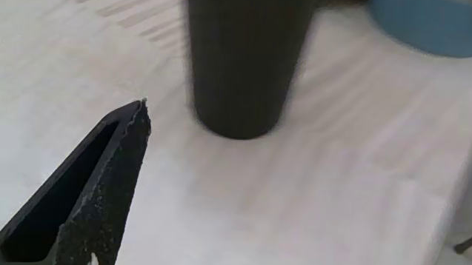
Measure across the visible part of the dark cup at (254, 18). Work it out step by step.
True size ≈ 6.2 cm
Endpoints: (189, 24), (312, 14)
Size in pixels = √((312 − 189)² + (24 − 14)²) = 123 px
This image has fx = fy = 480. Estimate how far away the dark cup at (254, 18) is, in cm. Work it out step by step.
Distance = focal length × true size / size in pixels = 480 × 6.2 / 123 = 24.2 cm
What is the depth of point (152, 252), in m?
0.230
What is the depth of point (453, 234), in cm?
122.2
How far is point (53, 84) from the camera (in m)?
0.299
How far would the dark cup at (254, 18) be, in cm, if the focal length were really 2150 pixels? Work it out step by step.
Distance = focal length × true size / size in pixels = 2150 × 6.2 / 123 = 108.4 cm
